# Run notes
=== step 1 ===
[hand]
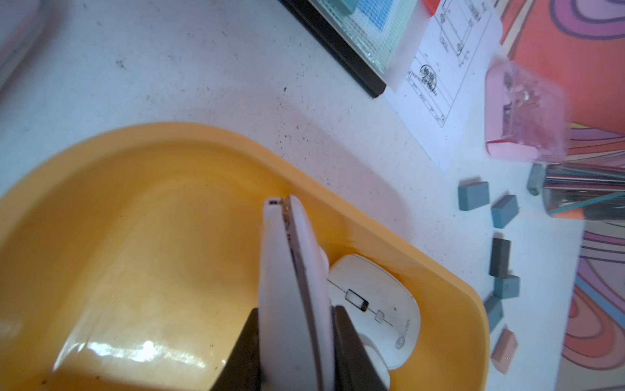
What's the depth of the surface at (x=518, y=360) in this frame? 31.1 centimetres
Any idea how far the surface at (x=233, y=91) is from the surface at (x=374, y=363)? 18.3 centimetres
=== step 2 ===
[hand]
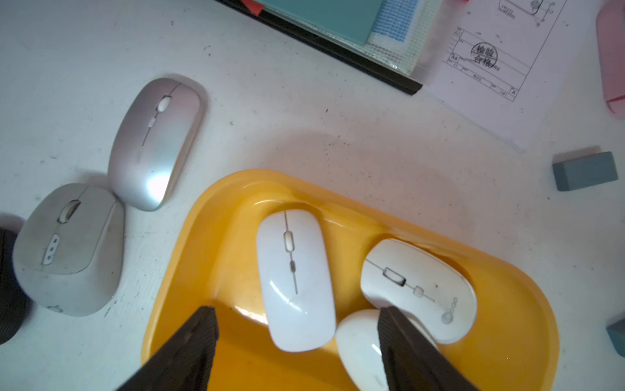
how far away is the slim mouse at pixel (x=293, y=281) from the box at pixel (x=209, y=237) 7.6 centimetres
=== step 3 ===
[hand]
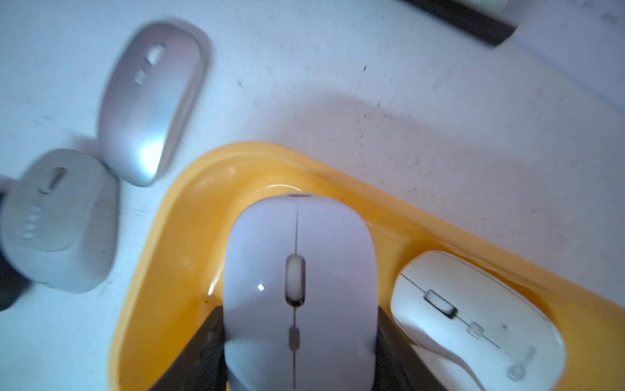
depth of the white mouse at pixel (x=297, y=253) 7.6 centimetres
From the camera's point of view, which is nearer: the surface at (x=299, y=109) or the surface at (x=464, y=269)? The surface at (x=464, y=269)
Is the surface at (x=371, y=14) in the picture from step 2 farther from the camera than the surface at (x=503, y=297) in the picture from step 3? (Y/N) Y
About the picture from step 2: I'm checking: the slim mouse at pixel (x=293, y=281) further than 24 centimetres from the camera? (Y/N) N
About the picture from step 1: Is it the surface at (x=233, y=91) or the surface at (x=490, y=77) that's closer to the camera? The surface at (x=233, y=91)
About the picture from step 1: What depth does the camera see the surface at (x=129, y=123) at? 11.5 centimetres
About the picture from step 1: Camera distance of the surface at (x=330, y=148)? 17.1 centimetres
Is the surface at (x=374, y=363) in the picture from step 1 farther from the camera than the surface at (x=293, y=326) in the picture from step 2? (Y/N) N
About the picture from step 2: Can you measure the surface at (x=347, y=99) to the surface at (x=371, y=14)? 6.4 centimetres
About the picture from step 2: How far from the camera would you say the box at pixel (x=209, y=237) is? 17.6 centimetres
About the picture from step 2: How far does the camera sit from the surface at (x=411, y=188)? 21.1 centimetres
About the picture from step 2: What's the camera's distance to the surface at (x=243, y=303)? 20.6 centimetres
